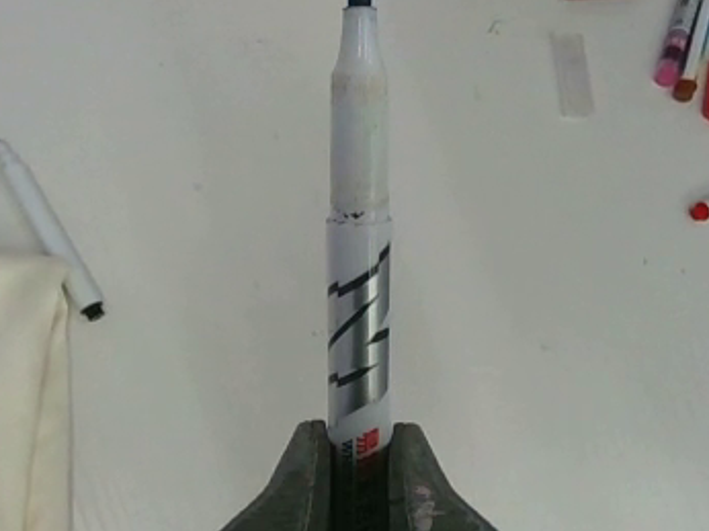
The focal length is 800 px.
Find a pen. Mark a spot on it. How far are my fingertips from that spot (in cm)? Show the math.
Where the fingertips would meet: at (362, 440), depth: about 14.9 cm
Pen: at (82, 292), depth: about 31.8 cm
Ahead = object depth - fingertip depth = 31.8 - 14.9 = 16.9 cm
Right of the fingertips: about -11.4 cm
Down from the fingertips: about -3.7 cm
Straight-line distance = sqrt(ahead^2 + right^2 + down^2) = sqrt(16.9^2 + (-11.4)^2 + (-3.7)^2) = 20.7 cm
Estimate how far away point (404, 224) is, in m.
0.362
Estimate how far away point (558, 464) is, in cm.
36.0
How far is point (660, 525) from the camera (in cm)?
36.7
